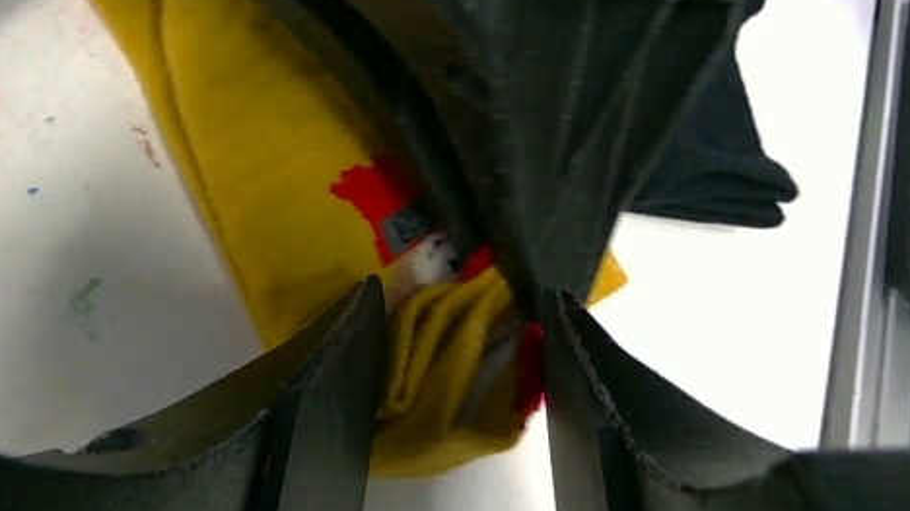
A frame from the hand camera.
To narrow the gap between the black sock at (718, 158) and the aluminium rail at (875, 226) by nudging only the aluminium rail at (875, 226), which side of the aluminium rail at (875, 226) do you touch, left or right, in the camera's view?
[1] right
[2] left
=> 1
Reading this image like a line of English text, which would you reach first, the mustard-yellow sock at (242, 129) or the black sock at (718, 158)?
[1] the mustard-yellow sock
[2] the black sock
=> 1
Suppose wrapping paper unrolled sideways across the frame reached the aluminium rail at (875, 226) first and the mustard-yellow sock at (242, 129) second. Which edge, left or right, did it start at?
[1] right
[2] left
=> 1
Suppose a laser rangefinder on the camera measures both. Which reflection returns sooner, the black sock at (718, 158) or the mustard-yellow sock at (242, 129)?
[1] the mustard-yellow sock
[2] the black sock
=> 1
Suppose a laser rangefinder on the camera measures both. Which reflection returns later, the mustard-yellow sock at (242, 129) or the black sock at (718, 158)?
[1] the mustard-yellow sock
[2] the black sock
=> 2
